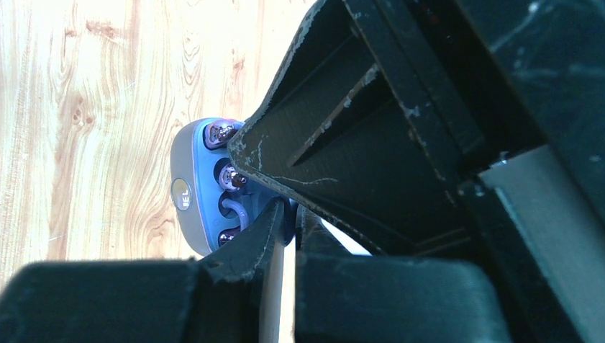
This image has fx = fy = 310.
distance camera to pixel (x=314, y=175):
9.4 cm.
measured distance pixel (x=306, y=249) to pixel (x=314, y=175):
2.3 cm.
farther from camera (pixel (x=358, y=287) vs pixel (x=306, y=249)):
Pixel (x=306, y=249).
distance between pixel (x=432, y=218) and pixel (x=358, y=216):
1.9 cm.
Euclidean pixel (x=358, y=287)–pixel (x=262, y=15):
53.8 cm.
